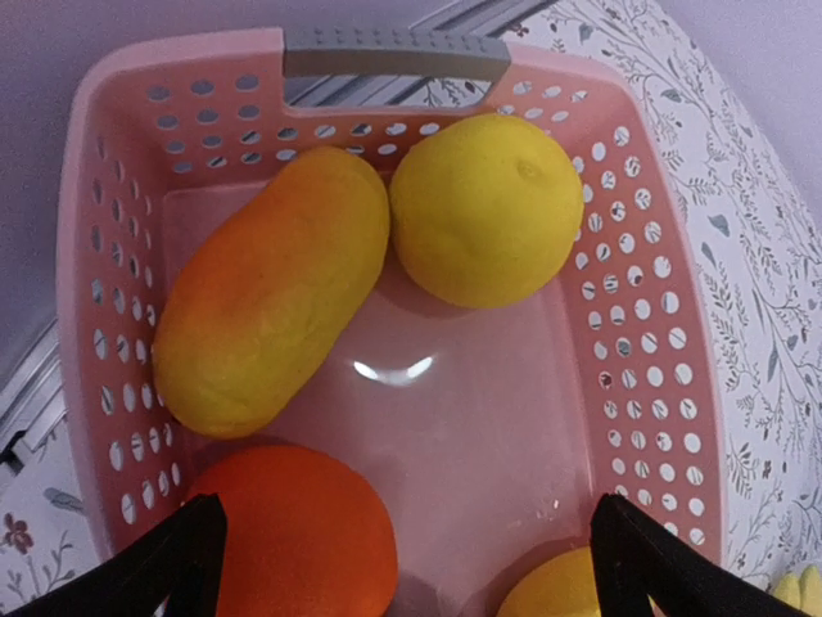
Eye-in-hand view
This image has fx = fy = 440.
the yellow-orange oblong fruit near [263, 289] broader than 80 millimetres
nope
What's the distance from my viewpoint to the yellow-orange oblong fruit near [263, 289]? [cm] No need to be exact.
Around 13 centimetres.
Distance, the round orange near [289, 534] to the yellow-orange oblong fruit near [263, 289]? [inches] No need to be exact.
It's about 3 inches.
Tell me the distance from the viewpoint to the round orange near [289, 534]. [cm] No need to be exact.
Roughly 11 centimetres.
